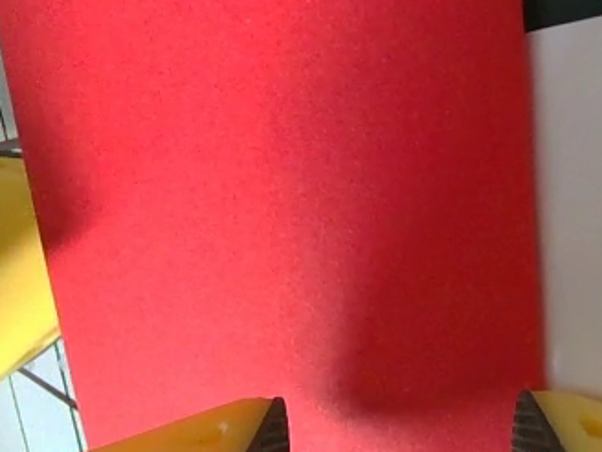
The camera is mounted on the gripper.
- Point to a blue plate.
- not in view
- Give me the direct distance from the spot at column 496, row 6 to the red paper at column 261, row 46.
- 3.5 cm
